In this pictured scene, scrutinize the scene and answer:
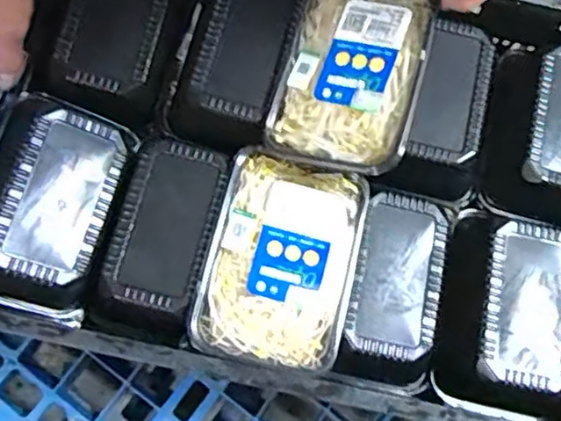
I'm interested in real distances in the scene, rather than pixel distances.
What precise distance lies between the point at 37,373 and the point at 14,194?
1.028ft

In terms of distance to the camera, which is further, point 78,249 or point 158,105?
point 158,105

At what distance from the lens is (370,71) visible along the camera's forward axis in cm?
52.6

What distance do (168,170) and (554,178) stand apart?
346 millimetres

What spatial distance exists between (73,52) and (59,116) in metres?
0.07

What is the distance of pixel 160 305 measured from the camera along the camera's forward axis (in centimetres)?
53.4

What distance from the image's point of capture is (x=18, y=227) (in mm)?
517

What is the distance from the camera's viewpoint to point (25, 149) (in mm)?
526

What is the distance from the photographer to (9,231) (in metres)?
0.51

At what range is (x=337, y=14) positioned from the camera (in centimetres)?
55.6

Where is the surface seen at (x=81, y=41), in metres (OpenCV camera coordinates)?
(-0.178, -0.151, 0.575)

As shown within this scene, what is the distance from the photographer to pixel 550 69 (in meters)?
0.59

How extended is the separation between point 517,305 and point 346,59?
256 mm

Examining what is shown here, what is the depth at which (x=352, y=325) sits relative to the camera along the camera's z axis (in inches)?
21.24

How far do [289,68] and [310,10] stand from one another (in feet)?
0.20

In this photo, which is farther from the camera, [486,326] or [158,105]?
[158,105]

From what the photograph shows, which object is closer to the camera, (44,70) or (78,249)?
(78,249)

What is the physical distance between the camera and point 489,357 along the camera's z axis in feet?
1.76

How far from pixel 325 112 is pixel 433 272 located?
0.17 m

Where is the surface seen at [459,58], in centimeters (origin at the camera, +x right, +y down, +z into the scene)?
(17.2, -14.6, 60.6)

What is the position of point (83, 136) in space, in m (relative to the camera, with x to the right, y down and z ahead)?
(-0.166, -0.063, 0.548)
